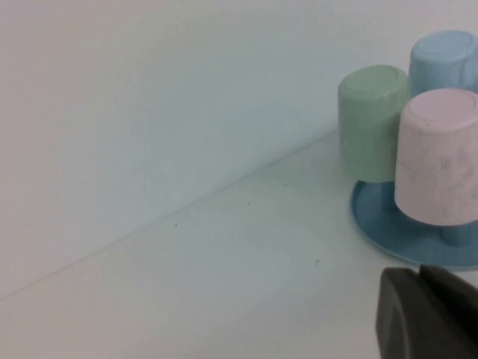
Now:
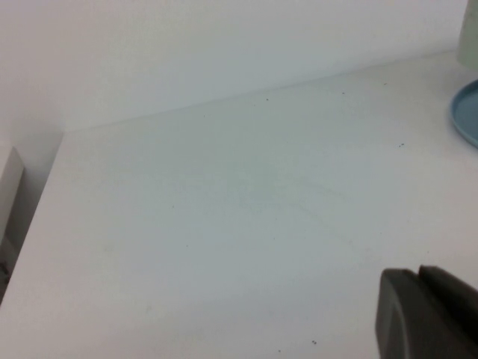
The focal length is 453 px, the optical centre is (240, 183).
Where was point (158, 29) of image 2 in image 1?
[73, 201]
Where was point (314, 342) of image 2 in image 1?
out of view
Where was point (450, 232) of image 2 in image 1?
out of view
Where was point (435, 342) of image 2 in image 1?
on the gripper
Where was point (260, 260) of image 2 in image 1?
out of view
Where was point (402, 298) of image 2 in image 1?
on the gripper
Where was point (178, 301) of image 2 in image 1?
out of view
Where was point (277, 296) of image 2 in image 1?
out of view
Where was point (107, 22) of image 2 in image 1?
[17, 209]
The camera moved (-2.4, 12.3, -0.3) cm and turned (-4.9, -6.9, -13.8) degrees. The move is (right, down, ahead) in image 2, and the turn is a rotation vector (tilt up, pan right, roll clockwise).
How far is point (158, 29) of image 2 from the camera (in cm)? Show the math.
Match in image 1: (73, 201)
Lens distortion: small
Corrected for the turn = (73, 201) rotated by (4.9, 6.9, 13.8) degrees = (137, 130)
Parallax in y = 130 - 29 = 101 px
Pixels from centre = 130 - 183 = -53 px
Depth = (focal length × move down - pixels from centre × move ahead) / parallax = (453 × 12.3 - (-53) × (-0.3)) / 101 = (5571.9 - 15.9) / 101 = 5556 / 101 = 55.0 cm
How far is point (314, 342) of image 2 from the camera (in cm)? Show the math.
Match in image 1: out of view, so can't triangulate
Depth ≈ 31.8 cm
